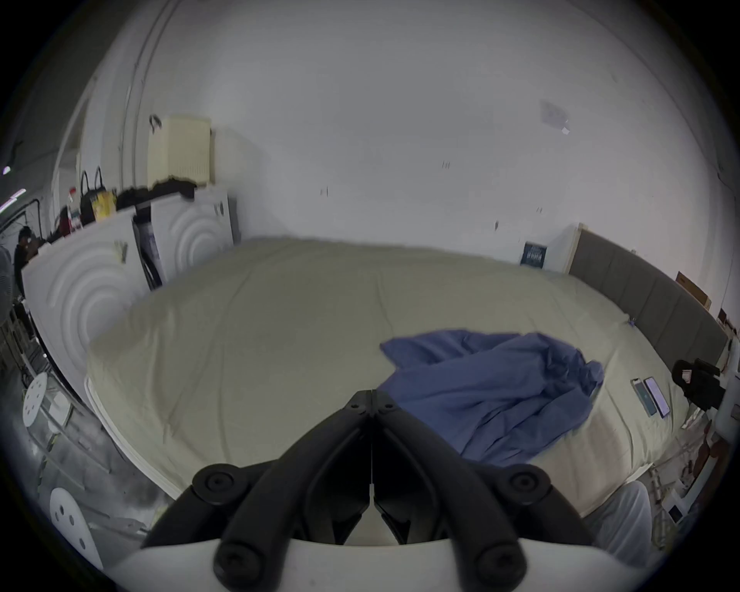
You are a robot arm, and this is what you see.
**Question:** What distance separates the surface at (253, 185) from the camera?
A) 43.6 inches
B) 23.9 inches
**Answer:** A)

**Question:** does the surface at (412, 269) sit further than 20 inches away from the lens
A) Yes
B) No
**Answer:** A)

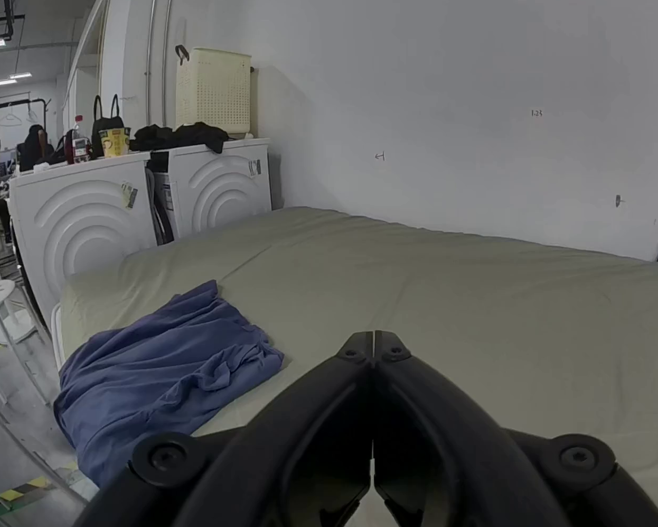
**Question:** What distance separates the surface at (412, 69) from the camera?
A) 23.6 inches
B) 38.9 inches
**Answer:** B)

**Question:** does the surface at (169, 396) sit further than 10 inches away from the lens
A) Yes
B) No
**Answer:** A)

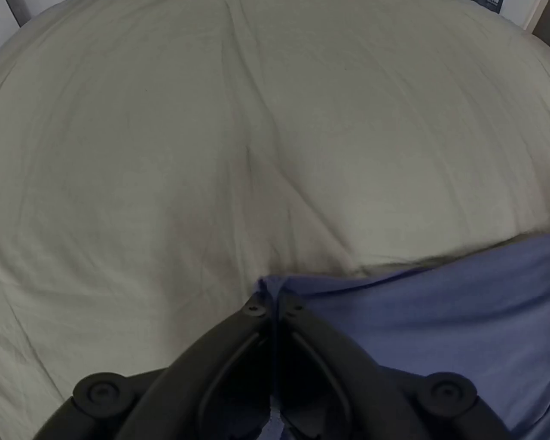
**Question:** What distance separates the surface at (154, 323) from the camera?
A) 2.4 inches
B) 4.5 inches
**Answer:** B)

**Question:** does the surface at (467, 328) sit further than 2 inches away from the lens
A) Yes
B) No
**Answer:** A)

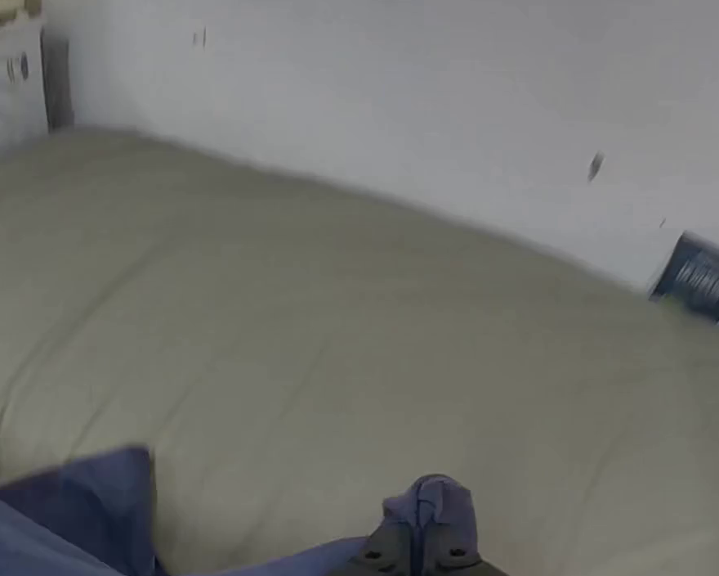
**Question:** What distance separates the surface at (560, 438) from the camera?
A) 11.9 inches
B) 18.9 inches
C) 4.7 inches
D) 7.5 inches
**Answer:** B)

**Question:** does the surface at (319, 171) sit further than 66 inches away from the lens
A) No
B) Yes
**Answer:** A)

